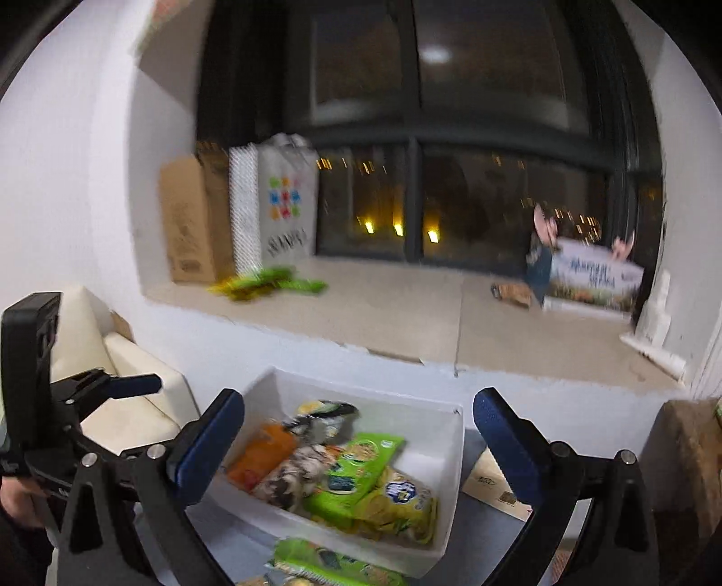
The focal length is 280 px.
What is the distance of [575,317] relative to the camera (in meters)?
0.511

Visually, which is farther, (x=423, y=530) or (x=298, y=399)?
(x=298, y=399)

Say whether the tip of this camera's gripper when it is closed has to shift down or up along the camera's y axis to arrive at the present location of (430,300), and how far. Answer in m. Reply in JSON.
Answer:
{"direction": "up", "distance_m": 0.061}

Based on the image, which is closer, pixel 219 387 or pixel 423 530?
pixel 423 530

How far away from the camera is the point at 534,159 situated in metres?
0.623

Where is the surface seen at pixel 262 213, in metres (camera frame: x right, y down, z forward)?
(-0.269, -0.284, 0.737)

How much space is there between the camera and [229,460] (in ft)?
1.011

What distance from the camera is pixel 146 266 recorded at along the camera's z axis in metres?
0.697

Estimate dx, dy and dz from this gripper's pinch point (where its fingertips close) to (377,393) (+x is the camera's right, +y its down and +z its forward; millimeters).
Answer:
(28, 72, 230)

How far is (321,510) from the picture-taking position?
273 mm

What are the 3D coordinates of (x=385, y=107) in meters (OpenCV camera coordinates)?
(0.104, -0.709, 0.769)

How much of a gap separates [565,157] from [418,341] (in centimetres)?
73.4

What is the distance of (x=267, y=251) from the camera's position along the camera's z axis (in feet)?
2.583

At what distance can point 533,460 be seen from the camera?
61mm

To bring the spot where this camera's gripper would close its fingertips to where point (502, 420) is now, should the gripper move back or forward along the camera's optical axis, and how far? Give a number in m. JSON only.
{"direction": "back", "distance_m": 0.047}

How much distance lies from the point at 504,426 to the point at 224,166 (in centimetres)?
85.1

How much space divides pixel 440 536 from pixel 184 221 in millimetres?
896

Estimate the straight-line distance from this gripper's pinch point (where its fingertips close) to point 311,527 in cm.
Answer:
16.0

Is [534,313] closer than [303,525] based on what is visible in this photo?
No

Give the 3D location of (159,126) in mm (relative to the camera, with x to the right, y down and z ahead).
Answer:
(-634, -599, 573)

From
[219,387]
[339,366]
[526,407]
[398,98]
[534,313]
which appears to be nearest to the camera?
[526,407]

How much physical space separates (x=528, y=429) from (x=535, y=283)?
2.325ft

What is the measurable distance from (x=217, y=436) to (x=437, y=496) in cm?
32.1

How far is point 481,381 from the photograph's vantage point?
14.88 inches

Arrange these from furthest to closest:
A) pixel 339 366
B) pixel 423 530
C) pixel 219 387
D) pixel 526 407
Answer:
pixel 219 387, pixel 339 366, pixel 526 407, pixel 423 530

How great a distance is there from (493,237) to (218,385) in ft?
3.023

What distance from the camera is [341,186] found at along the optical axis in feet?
2.999
